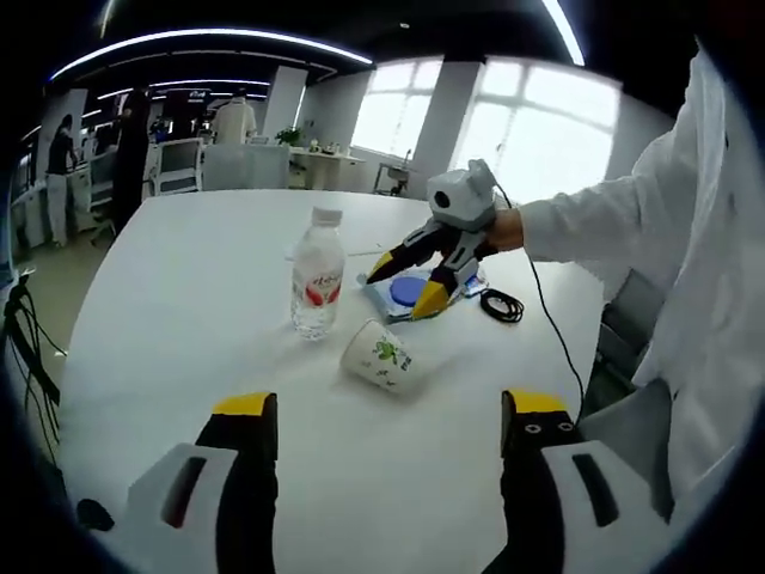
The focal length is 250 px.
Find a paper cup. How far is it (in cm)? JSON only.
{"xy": [375, 355], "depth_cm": 27.2}
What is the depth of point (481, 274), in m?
0.67
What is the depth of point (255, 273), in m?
0.41
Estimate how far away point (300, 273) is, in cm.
27.1
